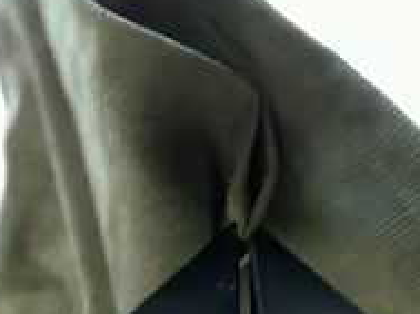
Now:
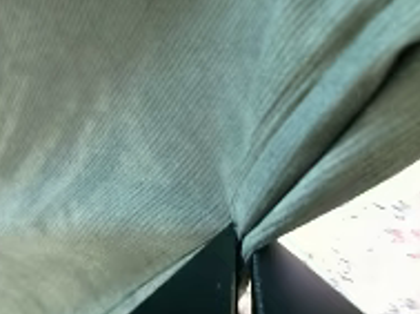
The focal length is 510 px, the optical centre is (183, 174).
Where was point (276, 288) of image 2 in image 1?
on the gripper
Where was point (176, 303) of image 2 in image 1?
on the gripper
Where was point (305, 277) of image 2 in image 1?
on the gripper
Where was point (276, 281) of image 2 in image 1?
on the gripper
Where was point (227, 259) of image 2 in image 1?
on the gripper
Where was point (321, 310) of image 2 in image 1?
on the gripper
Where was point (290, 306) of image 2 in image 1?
on the gripper
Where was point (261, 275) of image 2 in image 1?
on the gripper
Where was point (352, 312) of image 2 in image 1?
on the gripper
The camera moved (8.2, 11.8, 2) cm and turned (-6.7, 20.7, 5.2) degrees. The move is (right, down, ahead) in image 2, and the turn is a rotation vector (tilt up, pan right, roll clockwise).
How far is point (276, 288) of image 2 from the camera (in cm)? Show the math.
In image 1: it moves with the camera, so can't triangulate
Depth ~ 11.7 cm
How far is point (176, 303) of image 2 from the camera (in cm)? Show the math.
In image 1: it moves with the camera, so can't triangulate
Depth ~ 10.9 cm
